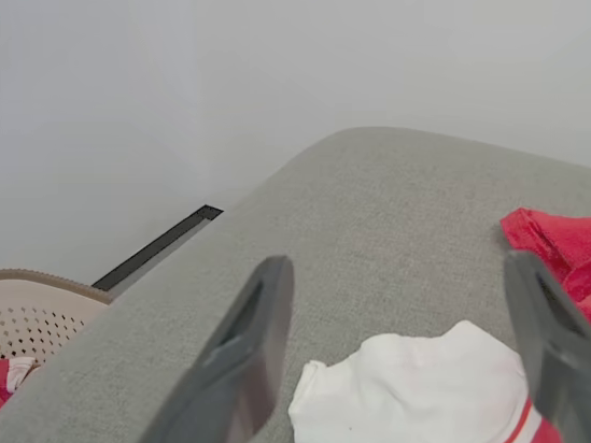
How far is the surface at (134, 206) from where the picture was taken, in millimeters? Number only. 860
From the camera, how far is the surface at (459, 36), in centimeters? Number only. 60.7
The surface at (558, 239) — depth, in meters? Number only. 0.311
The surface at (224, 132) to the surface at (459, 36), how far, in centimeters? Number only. 42.0
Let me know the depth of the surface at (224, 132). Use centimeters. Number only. 88.0
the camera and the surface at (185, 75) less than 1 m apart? yes
